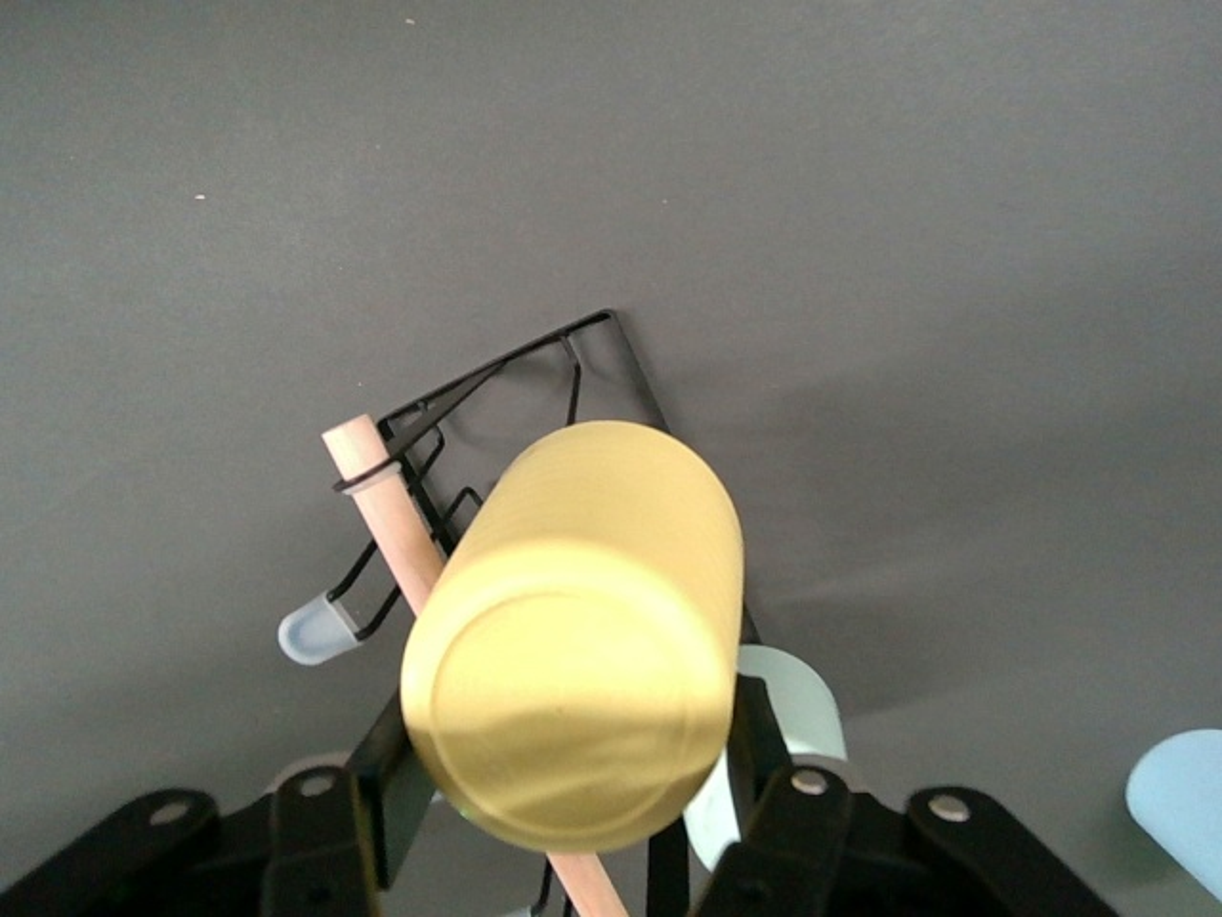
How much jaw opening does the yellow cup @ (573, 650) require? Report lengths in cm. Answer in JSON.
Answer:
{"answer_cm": 5.7}
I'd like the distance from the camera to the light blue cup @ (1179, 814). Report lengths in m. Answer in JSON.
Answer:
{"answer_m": 0.388}
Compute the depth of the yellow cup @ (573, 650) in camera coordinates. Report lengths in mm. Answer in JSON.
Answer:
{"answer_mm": 125}
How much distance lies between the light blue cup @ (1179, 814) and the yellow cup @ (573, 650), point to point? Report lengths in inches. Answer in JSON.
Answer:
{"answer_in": 17.0}
